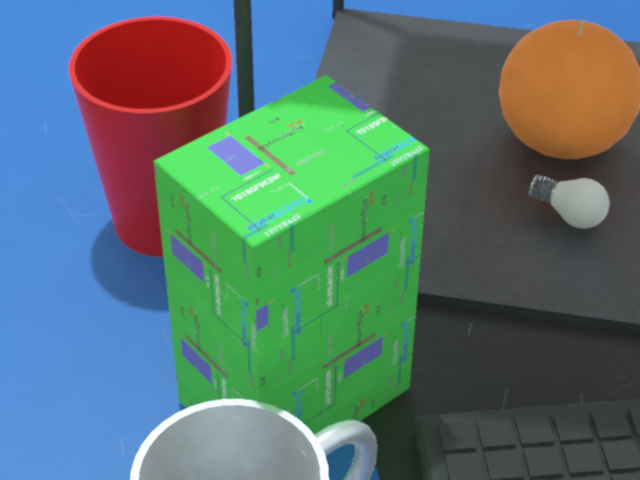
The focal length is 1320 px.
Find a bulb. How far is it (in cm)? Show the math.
Pixel: (573, 199)
Endpoints: (539, 199), (608, 205)
Span in the image = sqrt((608 - 539)**2 + (205 - 199)**2) = 69 px
True span ~ 4.1 cm
Distance = focal length * true span / span in the image = 1320 * 4.1 / 69 = 78.4 cm
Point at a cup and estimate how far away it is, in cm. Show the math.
Pixel: (141, 137)
Endpoints: (93, 153), (227, 113)
Span in the image = sqrt((227 - 93)**2 + (153 - 113)**2) = 140 px
True span ~ 7.5 cm
Distance = focal length * true span / span in the image = 1320 * 7.5 / 140 = 70.7 cm
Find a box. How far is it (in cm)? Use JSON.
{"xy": [295, 257], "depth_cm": 54.6}
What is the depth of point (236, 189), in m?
0.547
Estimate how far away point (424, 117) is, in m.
0.830
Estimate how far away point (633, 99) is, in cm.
76.2
